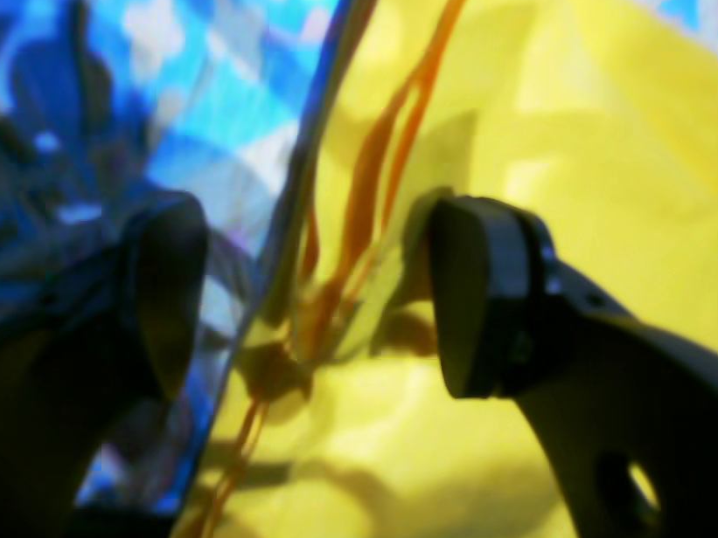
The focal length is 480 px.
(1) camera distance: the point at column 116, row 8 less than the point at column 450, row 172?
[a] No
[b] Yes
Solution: b
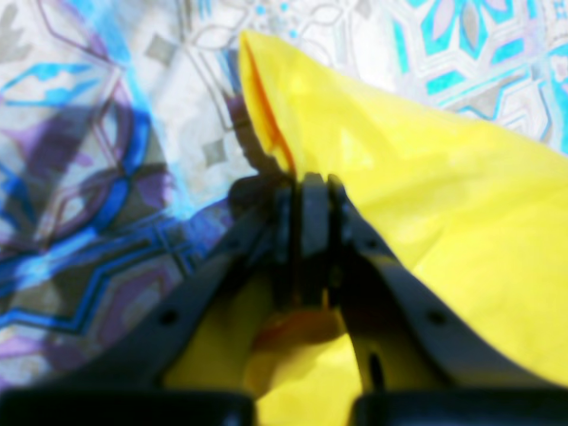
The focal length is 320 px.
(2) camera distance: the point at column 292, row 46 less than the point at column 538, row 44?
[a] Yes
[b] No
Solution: a
